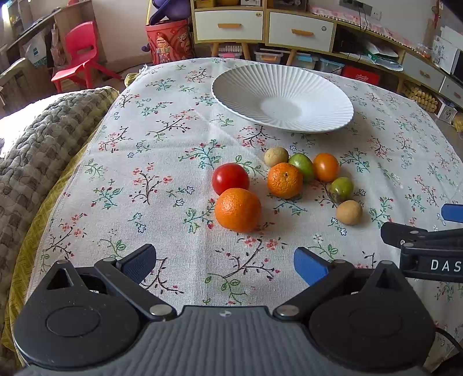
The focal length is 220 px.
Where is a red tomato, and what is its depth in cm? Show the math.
Position in the image: (229, 175)
Endpoints: (212, 181), (247, 174)
Apparent size = sqrt((247 - 212)^2 + (181 - 174)^2) = 36 px
Actual size ≈ 3.5 cm
Distance from the camera = focal length * actual size / apparent size = 220 * 3.5 / 36 = 21.4 cm
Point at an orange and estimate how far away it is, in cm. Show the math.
Position in the image: (238, 208)
Endpoints: (216, 201), (259, 217)
Apparent size = sqrt((259 - 216)^2 + (217 - 201)^2) = 46 px
Actual size ≈ 3.8 cm
Distance from the camera = focal length * actual size / apparent size = 220 * 3.8 / 46 = 18.2 cm
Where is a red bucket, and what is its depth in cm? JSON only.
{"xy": [167, 37], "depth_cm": 93.0}
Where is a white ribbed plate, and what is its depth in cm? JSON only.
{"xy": [288, 98], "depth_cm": 32.1}
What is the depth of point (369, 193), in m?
0.217
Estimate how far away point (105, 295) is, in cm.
6.1
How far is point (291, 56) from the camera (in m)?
1.018
